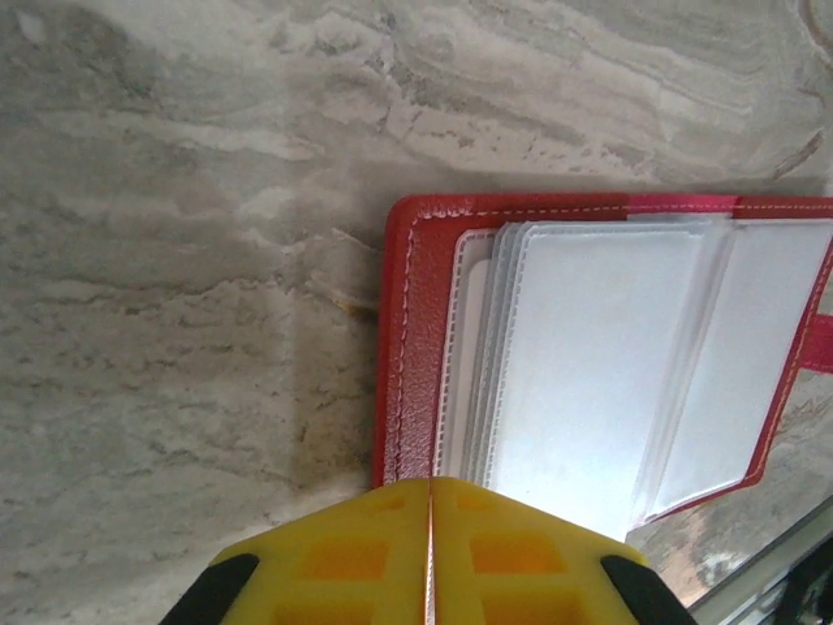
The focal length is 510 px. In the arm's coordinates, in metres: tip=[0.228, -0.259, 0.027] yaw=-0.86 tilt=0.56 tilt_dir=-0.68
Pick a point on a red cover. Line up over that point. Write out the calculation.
Red cover: at (426, 224)
Where the gripper would land: (409, 482)
Offset right in the image ≈ 0.002 m
Offset up in the image ≈ 0.050 m
Image right, in the arm's axes = (cos(yaw), sin(yaw)) = (cos(-0.86), sin(-0.86)) = (0.652, -0.758)
Image up, in the arm's axes = (-sin(yaw), cos(yaw)) = (0.758, 0.652)
Move = offset right * image right + offset up * image up = 0.002 * (0.652, -0.758) + 0.050 * (0.758, 0.652) = (0.039, 0.031) m
New position = tip + move = (0.228, -0.259) + (0.039, 0.031) = (0.267, -0.228) m
Length of the move = sqrt(0.039^2 + 0.031^2) = 0.050 m
Lined up already (within 0.02 m)? 0.050 >= 0.02, so no
